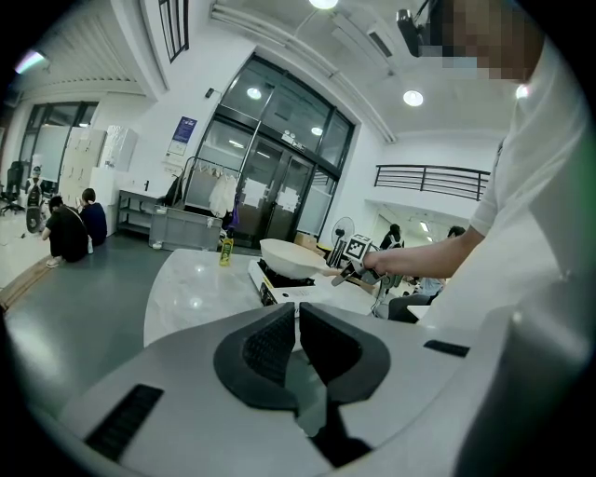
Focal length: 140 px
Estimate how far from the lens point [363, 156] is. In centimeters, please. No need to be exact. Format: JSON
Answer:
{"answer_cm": 382}
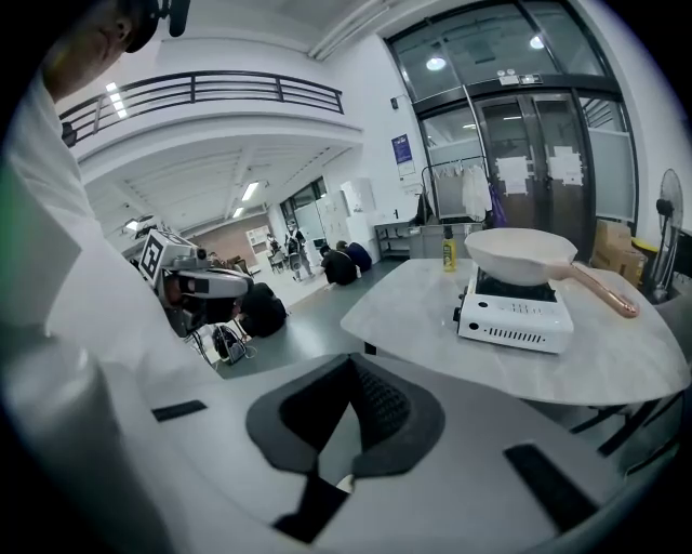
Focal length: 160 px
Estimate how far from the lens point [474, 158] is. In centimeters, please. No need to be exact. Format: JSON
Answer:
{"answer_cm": 181}
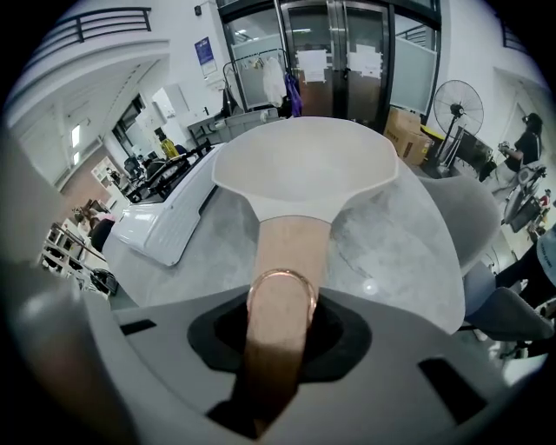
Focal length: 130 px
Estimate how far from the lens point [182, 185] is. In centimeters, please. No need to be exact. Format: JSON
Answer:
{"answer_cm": 22}
